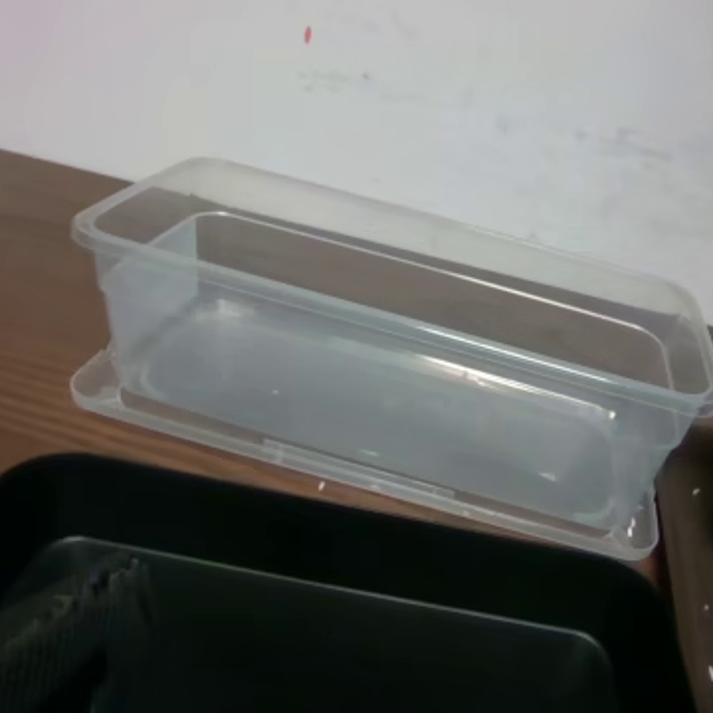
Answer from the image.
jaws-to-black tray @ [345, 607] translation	4.4 cm left, 14.4 cm down and 12.9 cm forward.
